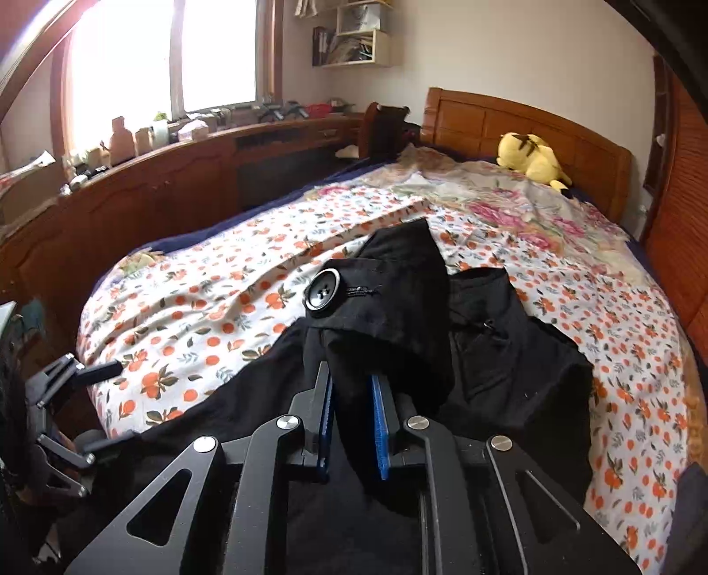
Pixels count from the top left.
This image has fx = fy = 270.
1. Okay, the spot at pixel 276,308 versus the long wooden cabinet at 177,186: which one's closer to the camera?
The spot at pixel 276,308.
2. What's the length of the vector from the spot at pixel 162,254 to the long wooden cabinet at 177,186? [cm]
About 66.2 centimeters.
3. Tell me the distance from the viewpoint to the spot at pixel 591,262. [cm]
About 65.9 centimeters.
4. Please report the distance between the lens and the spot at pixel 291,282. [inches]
About 19.2 inches.
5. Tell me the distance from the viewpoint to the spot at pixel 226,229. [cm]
About 67.6 centimeters.
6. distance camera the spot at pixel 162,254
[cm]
About 55.5 centimeters.
